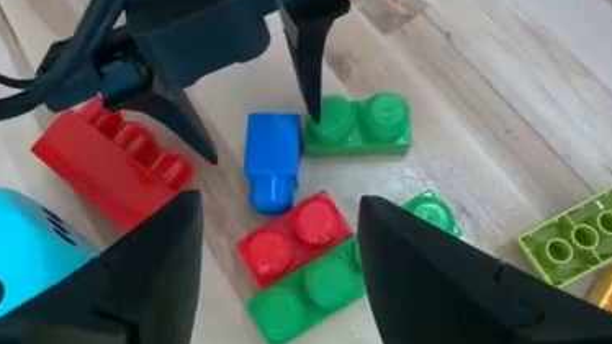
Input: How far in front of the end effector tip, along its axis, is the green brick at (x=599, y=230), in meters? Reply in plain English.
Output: Along the tool axis, the green brick at (x=599, y=230) sits beyond the tool tip by 0.15 m.
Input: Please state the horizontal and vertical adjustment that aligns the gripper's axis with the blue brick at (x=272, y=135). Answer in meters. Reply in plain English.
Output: The sideways and vertical offset from the gripper's axis to the blue brick at (x=272, y=135) is 0.01 m to the right and 0.06 m down.
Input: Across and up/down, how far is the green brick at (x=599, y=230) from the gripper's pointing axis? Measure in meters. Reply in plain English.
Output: To line the gripper up with the green brick at (x=599, y=230) in its own frame, it should move 0.19 m to the right and 0.10 m down.
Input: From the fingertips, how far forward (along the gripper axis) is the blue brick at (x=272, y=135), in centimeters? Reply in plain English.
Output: In the pointing direction, the distance still to close between the jaws and the blue brick at (x=272, y=135) is 20 cm.
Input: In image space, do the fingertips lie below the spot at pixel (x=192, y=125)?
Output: Yes.
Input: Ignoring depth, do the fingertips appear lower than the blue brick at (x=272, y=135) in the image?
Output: Yes.
